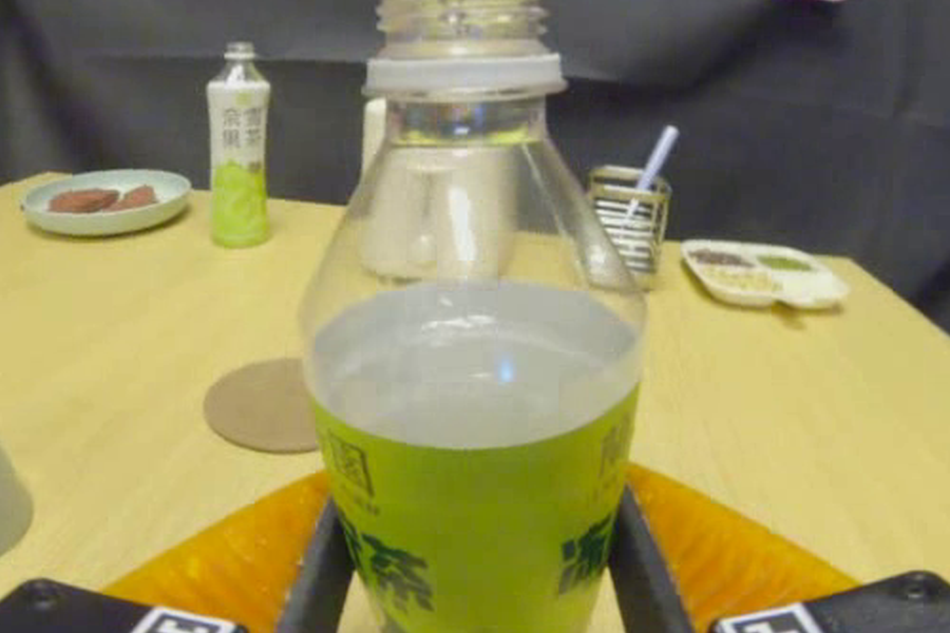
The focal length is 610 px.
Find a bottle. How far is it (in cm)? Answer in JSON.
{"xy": [472, 316], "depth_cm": 9.1}
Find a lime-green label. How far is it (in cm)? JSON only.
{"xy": [479, 521], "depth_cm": 9.2}
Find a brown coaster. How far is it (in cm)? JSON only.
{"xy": [261, 411], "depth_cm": 29.6}
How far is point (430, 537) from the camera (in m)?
0.094
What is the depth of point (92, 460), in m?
0.226
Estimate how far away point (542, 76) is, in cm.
9.8
